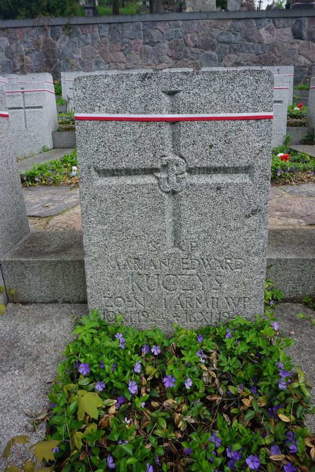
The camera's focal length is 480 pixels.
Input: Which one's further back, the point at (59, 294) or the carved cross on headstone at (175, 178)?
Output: the point at (59, 294)
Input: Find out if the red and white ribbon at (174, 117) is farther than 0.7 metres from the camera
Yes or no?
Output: yes
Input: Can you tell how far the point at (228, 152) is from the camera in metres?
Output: 1.22 metres
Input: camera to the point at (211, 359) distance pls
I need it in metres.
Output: 1.23 metres
